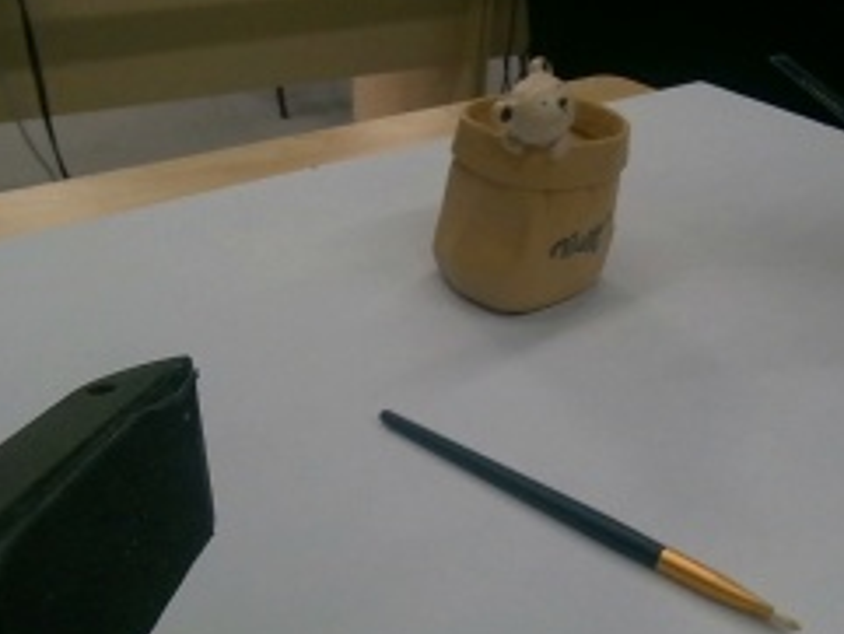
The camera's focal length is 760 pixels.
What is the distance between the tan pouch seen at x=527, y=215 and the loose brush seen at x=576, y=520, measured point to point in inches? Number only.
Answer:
5.3
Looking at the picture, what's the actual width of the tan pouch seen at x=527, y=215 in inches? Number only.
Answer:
2.9
